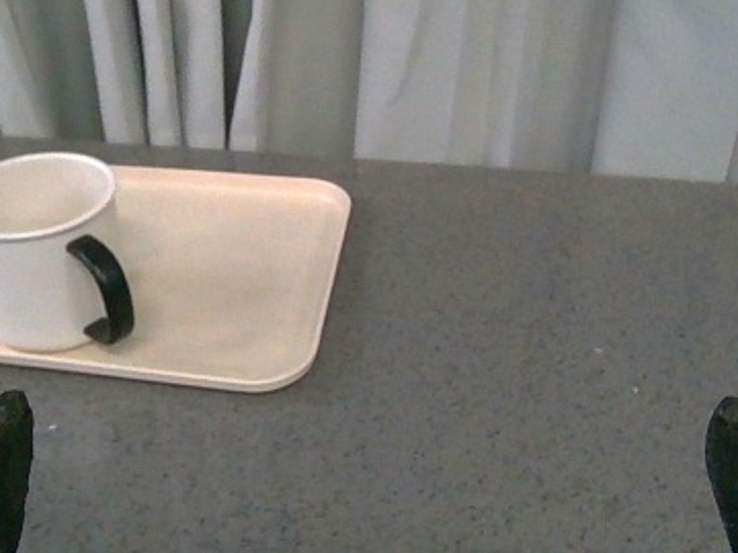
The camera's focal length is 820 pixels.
Operator: How much extra distance from the camera does point (101, 5) have compared with point (441, 533), in millimetres? Number only.
Robot: 231
Operator: How far away does point (158, 46) sit from the point where this was shot, in millimetres? Number only.
Robot: 636
Operator: Distance from point (273, 95) to point (29, 381), in millimetres? Number only.
Robot: 323
Operator: Along the viewing direction, how far away is point (665, 246), in millimetres? Number only.
Robot: 585
Operator: Point (273, 95) and point (29, 381): which is further from the camera?
Robot: point (273, 95)
Operator: distance from camera to point (341, 177), in millimetres? Number only.
Robot: 660
Operator: Length of the straight line joining point (158, 46) and point (341, 177), in millimetres? Number only.
Robot: 181
